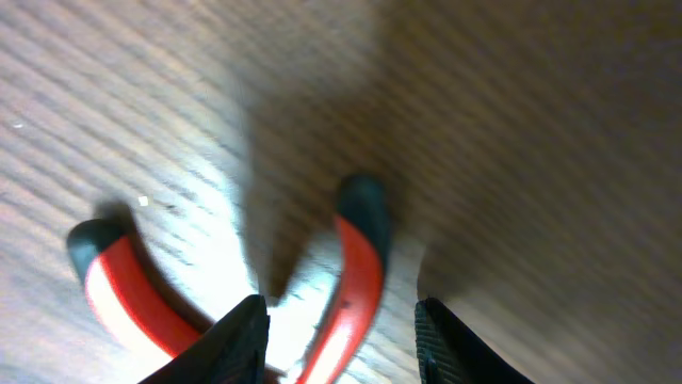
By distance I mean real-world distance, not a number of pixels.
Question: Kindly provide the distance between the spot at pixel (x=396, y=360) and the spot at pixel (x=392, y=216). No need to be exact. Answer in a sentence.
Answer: The segment joining the spot at pixel (x=396, y=360) and the spot at pixel (x=392, y=216) has a length of 0.05 meters.

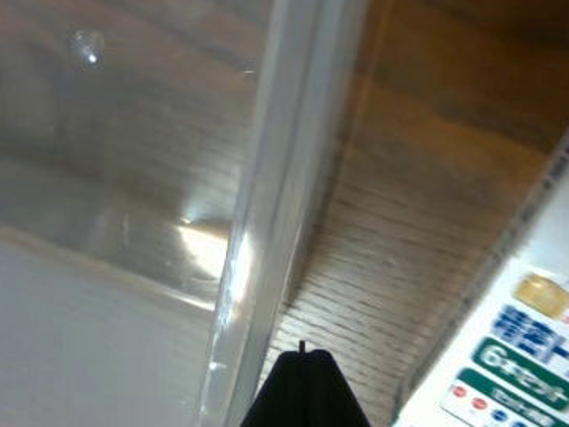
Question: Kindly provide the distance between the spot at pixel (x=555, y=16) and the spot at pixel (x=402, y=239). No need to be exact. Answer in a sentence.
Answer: The segment joining the spot at pixel (x=555, y=16) and the spot at pixel (x=402, y=239) has a length of 0.08 meters.

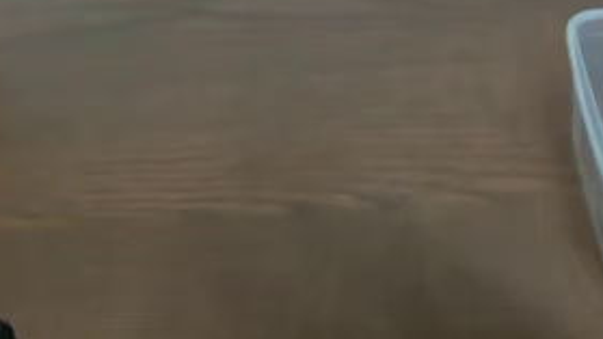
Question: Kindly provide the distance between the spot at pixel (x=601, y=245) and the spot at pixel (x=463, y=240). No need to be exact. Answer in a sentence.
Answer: The segment joining the spot at pixel (x=601, y=245) and the spot at pixel (x=463, y=240) has a length of 0.08 meters.

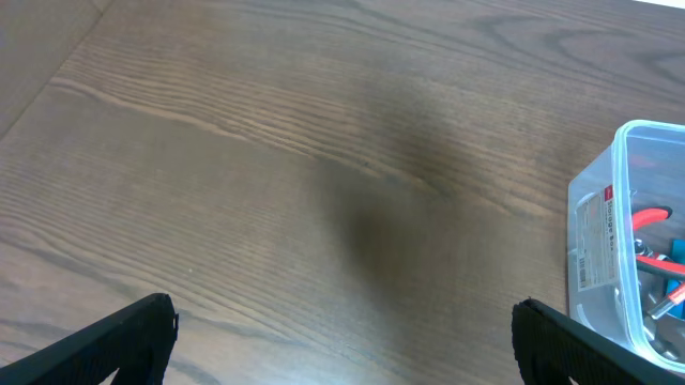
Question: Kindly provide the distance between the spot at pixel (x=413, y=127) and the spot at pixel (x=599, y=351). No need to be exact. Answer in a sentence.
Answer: The segment joining the spot at pixel (x=413, y=127) and the spot at pixel (x=599, y=351) has a length of 0.35 meters.

